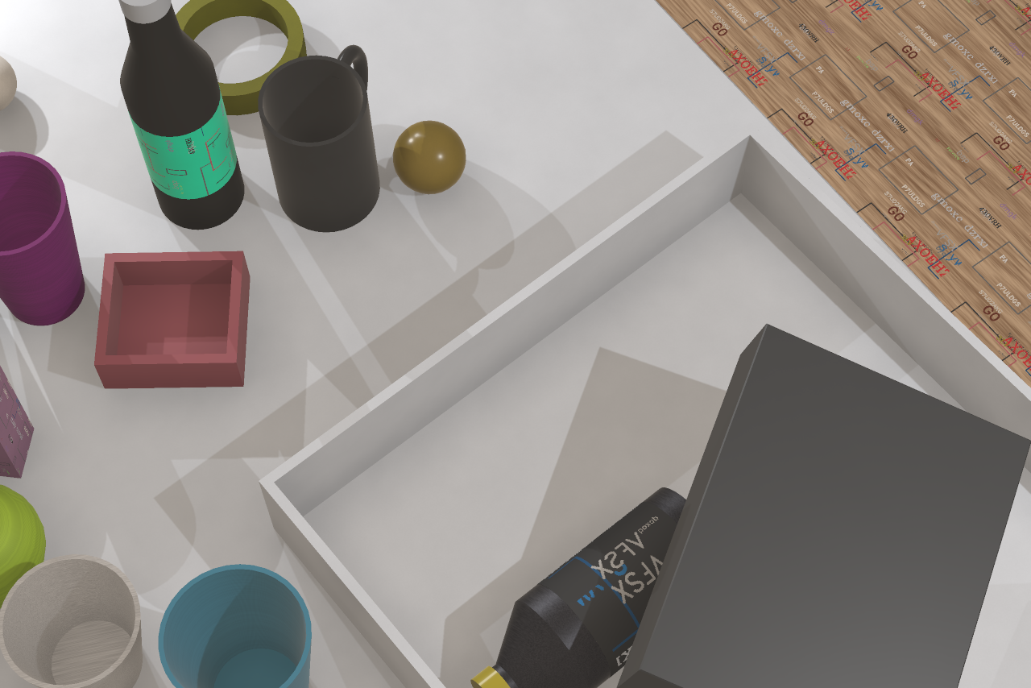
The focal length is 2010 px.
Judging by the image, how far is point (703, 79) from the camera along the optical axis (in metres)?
1.431

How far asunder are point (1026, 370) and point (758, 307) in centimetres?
100.5

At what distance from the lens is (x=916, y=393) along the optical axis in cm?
119.0

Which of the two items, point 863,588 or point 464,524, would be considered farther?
point 464,524

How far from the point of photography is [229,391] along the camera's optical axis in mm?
1323

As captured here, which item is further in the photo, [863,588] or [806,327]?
[806,327]

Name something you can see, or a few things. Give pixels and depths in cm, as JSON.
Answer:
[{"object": "tray", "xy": [173, 320], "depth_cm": 134.4}]

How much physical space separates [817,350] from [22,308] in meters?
0.519

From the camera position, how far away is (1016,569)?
1.253 metres

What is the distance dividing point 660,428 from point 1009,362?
1066mm

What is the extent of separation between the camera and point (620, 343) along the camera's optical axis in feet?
4.367

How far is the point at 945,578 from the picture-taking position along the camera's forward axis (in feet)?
3.781

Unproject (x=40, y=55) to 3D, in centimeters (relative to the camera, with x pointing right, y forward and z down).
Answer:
(-34.2, 145.0, -20.8)

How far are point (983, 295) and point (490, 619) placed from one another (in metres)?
1.214

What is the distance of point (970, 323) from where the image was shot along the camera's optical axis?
7.499 feet

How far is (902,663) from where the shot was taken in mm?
1130

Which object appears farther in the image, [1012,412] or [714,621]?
[1012,412]

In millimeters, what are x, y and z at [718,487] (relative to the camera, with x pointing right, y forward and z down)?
(116, 1146, 82)
